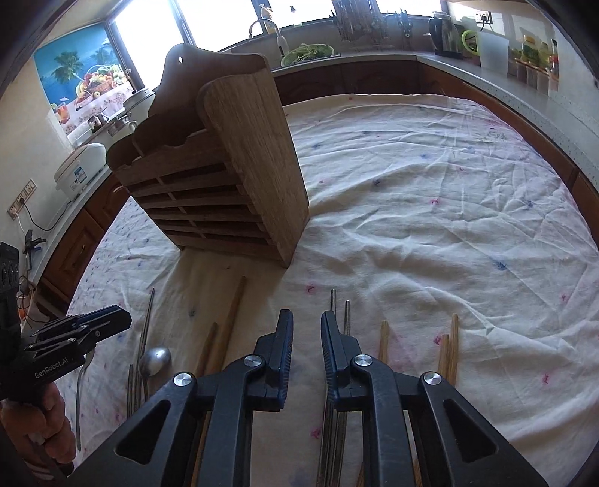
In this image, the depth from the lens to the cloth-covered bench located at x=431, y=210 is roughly 6.8 in.
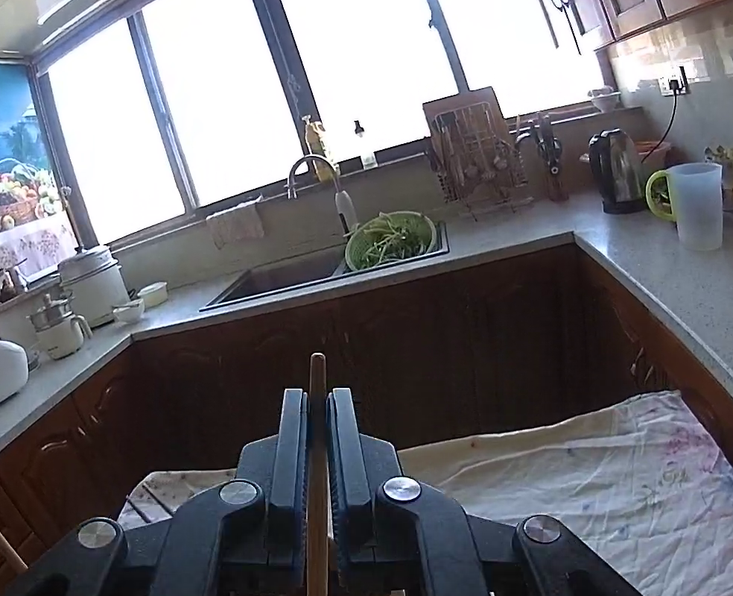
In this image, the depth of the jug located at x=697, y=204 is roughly 28.6 in.
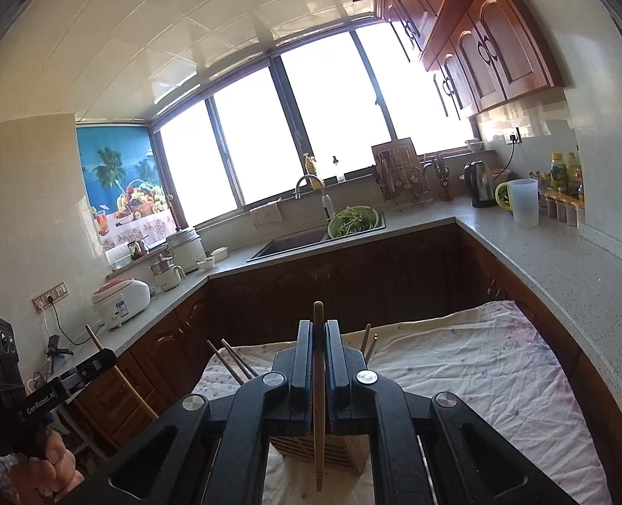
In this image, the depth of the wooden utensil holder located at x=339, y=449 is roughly 9.8 in.
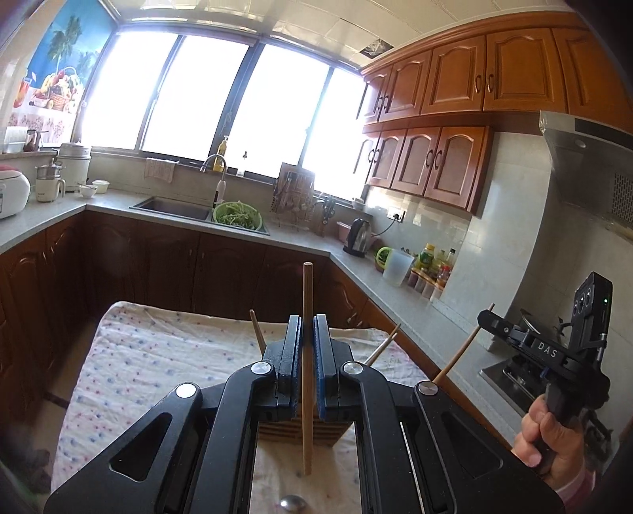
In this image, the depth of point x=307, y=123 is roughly 70.6 in.
